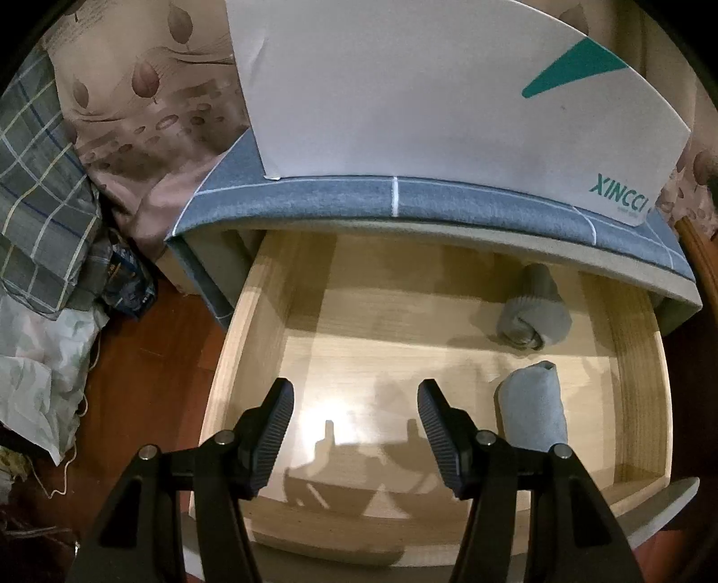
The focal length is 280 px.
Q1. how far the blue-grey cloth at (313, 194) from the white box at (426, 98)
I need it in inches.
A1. 3.1 inches

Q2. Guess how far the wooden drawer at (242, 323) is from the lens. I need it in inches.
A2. 7.2 inches

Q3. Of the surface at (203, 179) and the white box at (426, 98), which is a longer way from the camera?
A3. the surface at (203, 179)

